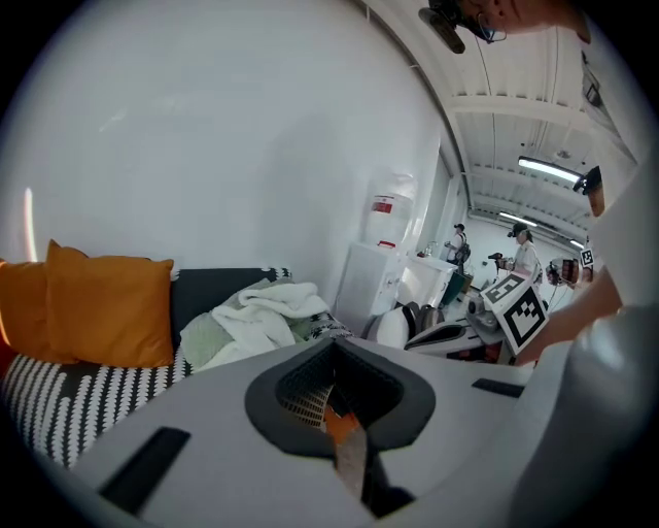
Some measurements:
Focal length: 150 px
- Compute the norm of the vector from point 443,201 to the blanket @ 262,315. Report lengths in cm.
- 358.1 cm
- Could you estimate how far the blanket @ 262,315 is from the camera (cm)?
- 45.1 cm
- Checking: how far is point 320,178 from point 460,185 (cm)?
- 387.7 cm
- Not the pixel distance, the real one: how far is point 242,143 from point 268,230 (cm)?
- 37.7 cm
